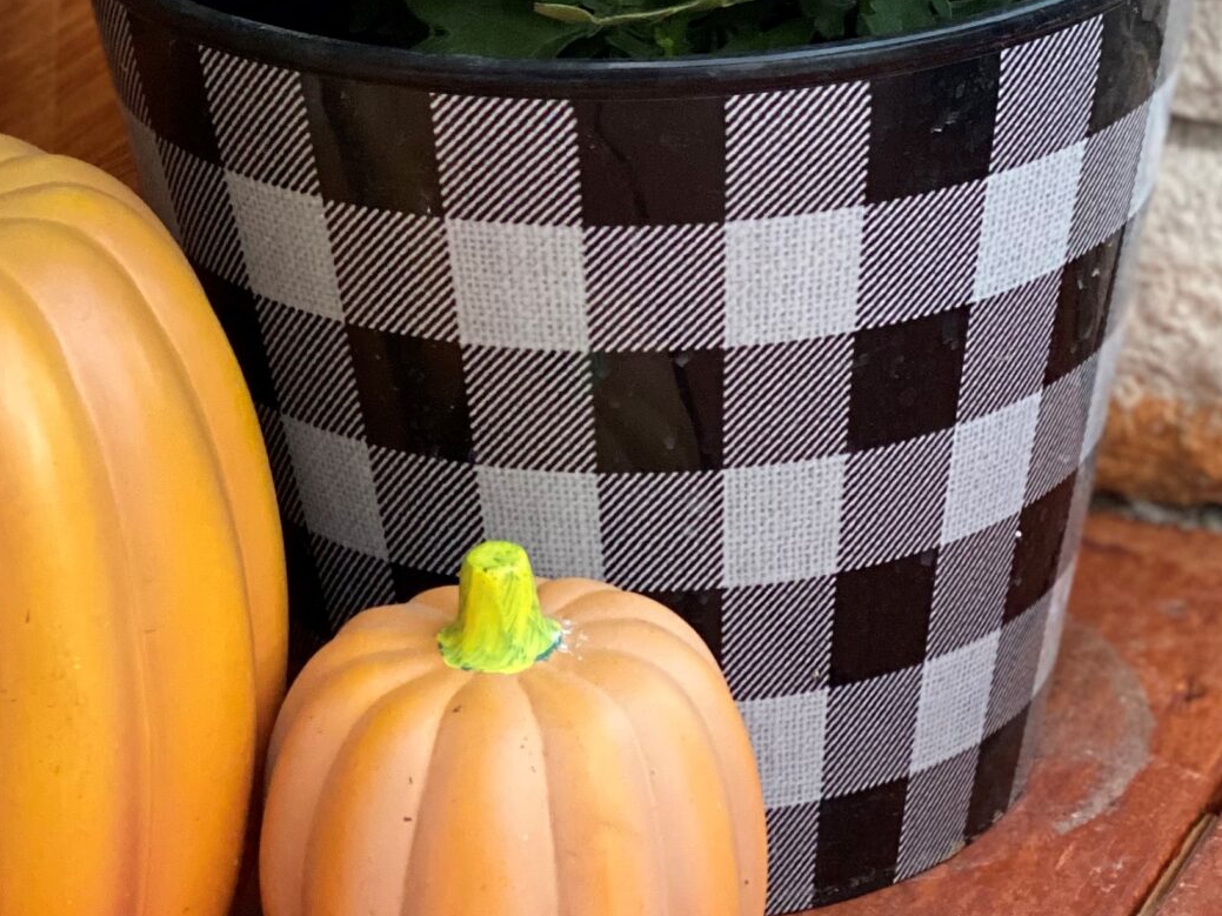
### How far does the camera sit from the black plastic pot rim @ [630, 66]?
Around 42.1 inches.

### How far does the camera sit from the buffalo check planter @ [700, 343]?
Around 43.2 inches.

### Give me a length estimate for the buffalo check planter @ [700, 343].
Around 9.0 inches.

